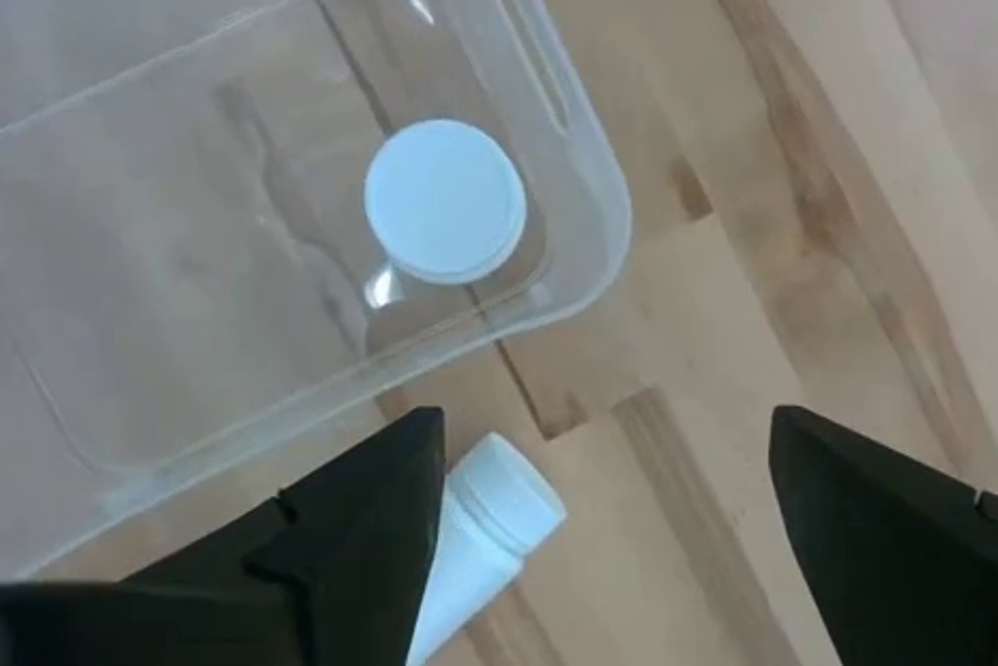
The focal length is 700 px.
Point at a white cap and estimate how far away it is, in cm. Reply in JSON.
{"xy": [445, 185], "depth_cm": 16.1}
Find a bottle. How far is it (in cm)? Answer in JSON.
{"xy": [503, 514], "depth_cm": 20.3}
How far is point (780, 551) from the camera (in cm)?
24.8
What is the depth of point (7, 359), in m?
0.227
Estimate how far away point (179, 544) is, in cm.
23.3
